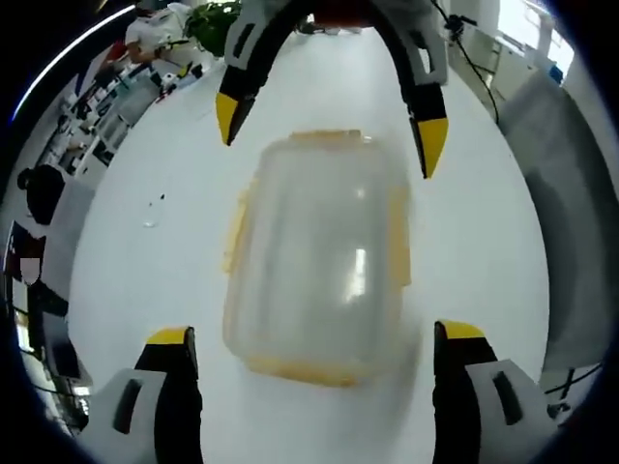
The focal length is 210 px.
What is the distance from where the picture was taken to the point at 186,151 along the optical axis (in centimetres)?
31.1

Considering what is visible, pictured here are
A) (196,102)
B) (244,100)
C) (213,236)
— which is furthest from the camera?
(196,102)

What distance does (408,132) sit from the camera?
0.237 m

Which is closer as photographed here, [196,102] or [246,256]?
[246,256]

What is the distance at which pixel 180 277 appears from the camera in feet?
0.698

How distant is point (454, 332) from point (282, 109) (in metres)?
0.361

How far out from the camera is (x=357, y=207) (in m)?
0.207

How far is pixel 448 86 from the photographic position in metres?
0.279

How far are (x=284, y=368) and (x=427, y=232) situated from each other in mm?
192

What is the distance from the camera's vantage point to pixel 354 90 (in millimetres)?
293

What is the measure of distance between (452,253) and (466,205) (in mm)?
65

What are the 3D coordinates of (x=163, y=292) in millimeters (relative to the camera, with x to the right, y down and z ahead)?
(-200, 79, 209)

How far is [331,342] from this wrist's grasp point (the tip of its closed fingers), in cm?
6.3

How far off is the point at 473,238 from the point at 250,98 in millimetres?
248

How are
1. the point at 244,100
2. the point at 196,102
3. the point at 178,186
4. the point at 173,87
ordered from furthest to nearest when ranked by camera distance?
the point at 173,87
the point at 196,102
the point at 178,186
the point at 244,100

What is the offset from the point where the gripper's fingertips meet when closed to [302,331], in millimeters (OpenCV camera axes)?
(-9, 39, 46)

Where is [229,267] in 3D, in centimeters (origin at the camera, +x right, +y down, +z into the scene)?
(-9.2, 3.7, 20.6)

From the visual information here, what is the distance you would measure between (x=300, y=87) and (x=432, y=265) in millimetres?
373

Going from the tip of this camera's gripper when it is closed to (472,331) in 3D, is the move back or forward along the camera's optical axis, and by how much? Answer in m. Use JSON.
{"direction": "back", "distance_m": 0.052}

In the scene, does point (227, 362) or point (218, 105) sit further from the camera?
point (227, 362)

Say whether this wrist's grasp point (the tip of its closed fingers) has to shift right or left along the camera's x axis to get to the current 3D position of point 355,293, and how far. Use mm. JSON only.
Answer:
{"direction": "right", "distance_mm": 39}

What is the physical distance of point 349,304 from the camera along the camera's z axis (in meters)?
0.173

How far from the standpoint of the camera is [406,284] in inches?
6.69

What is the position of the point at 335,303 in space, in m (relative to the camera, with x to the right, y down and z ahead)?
(0.018, 0.063, 0.176)

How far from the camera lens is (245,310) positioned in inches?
7.32

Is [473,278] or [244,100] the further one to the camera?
[473,278]

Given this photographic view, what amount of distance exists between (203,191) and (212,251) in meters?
0.097
